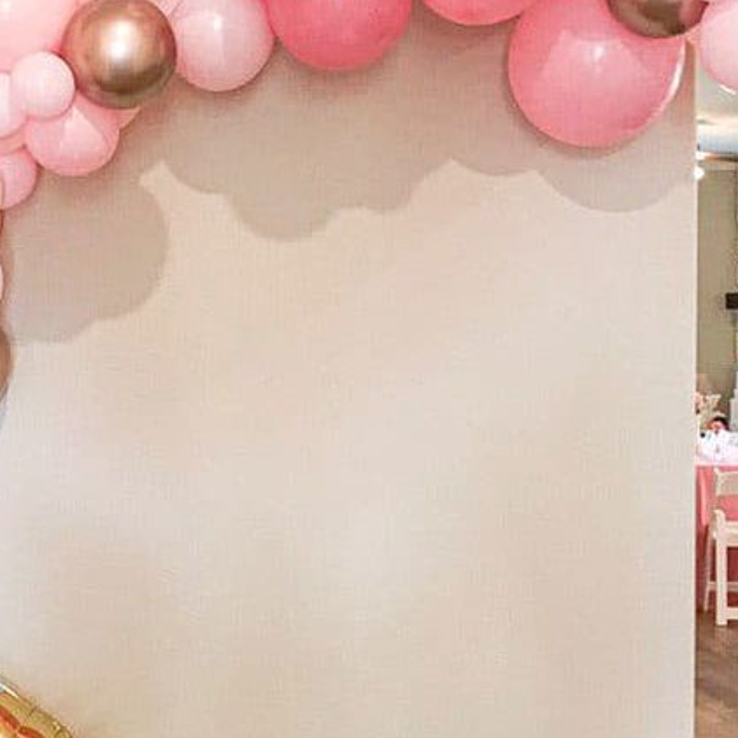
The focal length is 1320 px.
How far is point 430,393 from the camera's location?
2.46 meters

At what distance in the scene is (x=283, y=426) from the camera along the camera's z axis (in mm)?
2440

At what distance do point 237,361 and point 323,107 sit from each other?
0.50m

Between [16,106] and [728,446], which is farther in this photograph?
[728,446]

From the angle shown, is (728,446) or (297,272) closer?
(297,272)

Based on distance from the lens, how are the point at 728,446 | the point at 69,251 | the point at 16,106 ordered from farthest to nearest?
the point at 728,446 → the point at 69,251 → the point at 16,106

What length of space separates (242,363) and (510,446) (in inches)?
20.5

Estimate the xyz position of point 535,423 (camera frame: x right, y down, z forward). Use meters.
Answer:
(0.31, 0.10, 2.48)

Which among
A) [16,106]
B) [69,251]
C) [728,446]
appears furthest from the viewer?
[728,446]

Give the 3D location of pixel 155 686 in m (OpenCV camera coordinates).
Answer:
(-0.40, 0.59, 2.45)

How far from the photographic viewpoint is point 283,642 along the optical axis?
8.08 ft

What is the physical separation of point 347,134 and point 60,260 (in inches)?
22.9

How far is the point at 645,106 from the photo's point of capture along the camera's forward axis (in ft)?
7.16

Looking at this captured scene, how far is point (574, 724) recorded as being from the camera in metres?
2.51

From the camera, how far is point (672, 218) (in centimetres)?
248

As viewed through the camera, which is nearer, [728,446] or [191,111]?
[191,111]

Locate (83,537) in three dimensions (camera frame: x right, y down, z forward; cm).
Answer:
(-53, 31, 242)

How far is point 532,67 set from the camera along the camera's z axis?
7.34 feet

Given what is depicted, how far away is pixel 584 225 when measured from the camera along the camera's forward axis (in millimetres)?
2470

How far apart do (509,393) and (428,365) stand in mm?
159

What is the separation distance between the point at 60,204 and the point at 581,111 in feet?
3.11

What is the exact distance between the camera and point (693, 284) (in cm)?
244

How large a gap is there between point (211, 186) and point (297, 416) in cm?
45
